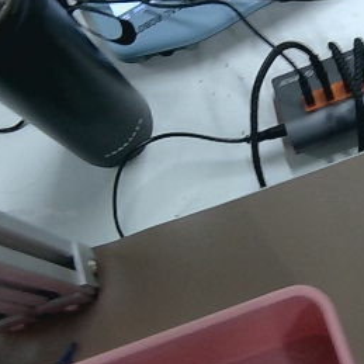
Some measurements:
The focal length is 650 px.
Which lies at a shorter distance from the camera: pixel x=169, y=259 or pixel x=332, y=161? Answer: pixel x=169, y=259
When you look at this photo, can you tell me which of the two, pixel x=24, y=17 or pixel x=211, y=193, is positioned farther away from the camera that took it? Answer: pixel x=211, y=193
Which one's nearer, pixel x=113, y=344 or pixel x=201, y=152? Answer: pixel x=113, y=344
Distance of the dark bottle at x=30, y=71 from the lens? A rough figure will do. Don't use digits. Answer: forty centimetres
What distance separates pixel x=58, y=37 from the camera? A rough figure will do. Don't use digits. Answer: forty centimetres
